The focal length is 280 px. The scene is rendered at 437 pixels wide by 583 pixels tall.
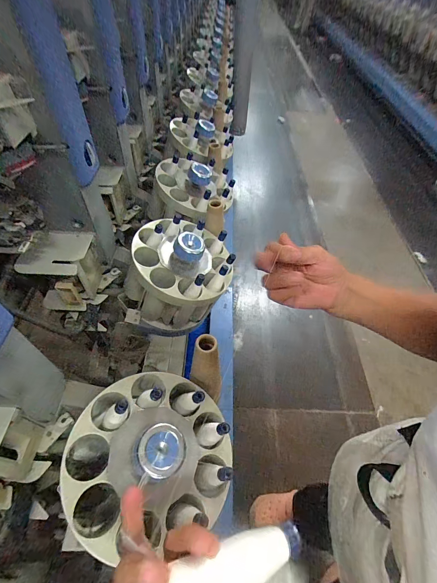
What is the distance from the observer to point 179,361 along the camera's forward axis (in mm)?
1163

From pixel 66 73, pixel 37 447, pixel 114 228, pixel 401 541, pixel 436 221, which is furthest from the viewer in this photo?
pixel 436 221

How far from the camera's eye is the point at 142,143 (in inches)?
42.13

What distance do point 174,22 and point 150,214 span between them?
3.378ft

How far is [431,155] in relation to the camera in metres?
1.83

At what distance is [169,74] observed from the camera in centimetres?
127.7

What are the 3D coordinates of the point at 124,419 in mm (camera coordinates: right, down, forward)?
(-146, 199, 437)

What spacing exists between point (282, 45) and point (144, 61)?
112.4 cm

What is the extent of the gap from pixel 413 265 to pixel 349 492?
5.921 feet

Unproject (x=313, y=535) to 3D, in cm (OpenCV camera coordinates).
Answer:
(31.1, 80.3, 92.6)

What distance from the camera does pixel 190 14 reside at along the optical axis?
4.083 ft

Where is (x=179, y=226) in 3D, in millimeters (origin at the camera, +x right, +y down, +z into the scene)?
(-97, -162, 703)

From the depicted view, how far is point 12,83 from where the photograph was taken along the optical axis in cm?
42.6

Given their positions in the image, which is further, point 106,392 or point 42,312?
point 42,312

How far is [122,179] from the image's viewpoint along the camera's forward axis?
883mm

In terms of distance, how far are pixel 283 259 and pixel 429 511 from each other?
258 mm

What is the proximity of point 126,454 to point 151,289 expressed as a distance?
30.8 cm

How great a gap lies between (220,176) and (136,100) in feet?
1.41

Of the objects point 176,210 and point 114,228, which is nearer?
point 176,210

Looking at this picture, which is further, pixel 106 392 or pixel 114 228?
pixel 114 228

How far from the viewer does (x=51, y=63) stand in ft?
1.44

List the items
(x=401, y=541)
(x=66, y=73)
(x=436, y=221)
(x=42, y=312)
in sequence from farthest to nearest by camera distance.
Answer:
(x=436, y=221) > (x=42, y=312) > (x=66, y=73) > (x=401, y=541)

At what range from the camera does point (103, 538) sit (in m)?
0.35
